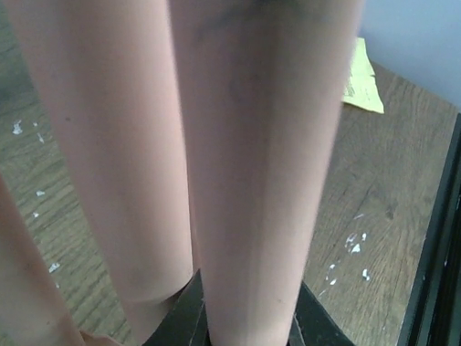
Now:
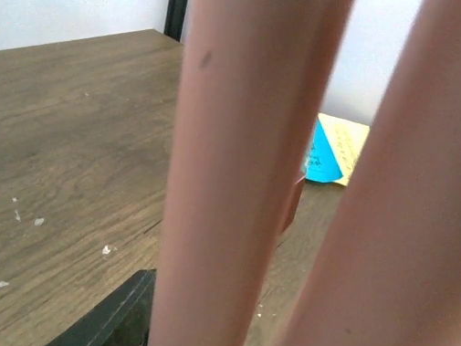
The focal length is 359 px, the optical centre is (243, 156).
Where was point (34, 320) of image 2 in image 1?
[70, 220]
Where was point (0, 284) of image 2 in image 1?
[38, 193]
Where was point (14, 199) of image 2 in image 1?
[34, 124]
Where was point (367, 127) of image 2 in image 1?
[361, 40]
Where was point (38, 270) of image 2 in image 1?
[66, 182]
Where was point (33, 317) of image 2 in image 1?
[68, 217]
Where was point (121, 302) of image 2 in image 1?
on the gripper
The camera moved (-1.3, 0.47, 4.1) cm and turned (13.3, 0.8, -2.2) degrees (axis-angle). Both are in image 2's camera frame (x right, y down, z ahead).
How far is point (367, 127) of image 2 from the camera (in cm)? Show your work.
Same point in image 1: (361, 40)
Lens distortion: small
Without the rotation = (361, 40) rotated by (-13.3, -0.8, 2.2) degrees = (353, 132)
Disparity in x = 353 − 367 = -14 px
Pixels from centre = 353 − 243 = 110 px
Depth = (focal length × move right − pixels from centre × move ahead) / disparity = (359 × (-1.3) − 110 × 4.1) / (-14) = (-466.7 − 451) / (-14) = -917.7 / (-14) = 65.5 cm
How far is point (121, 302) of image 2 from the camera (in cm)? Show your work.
Same point in image 1: it moves with the camera, so can't triangulate
Depth by eye ≈ 7.1 cm
